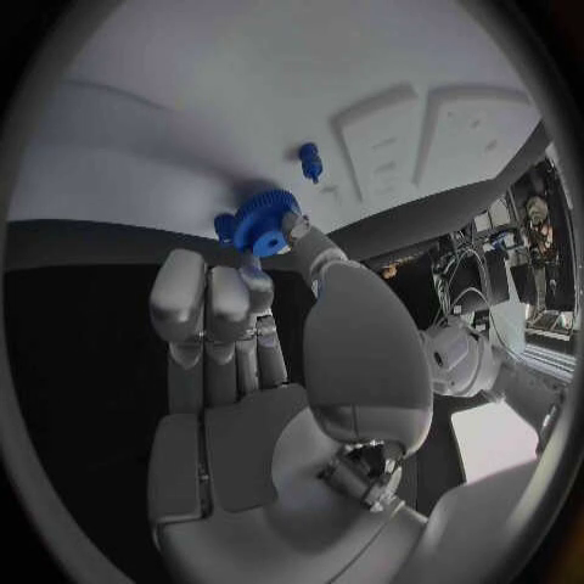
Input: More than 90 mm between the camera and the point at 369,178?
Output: Yes.
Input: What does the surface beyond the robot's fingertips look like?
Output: It is a smooth, pale grey surface with some raised or recessed shapes moulded into it.
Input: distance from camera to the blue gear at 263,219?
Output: 120 mm.
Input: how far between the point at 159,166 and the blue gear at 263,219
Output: 79 mm.
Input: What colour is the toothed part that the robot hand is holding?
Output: The toothed part is blue.
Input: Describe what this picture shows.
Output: A grey robotic hand, seen through a round wide-angle view, holds a toothed gear near a pale surface where another small part sits, with cables and equipment in the background.
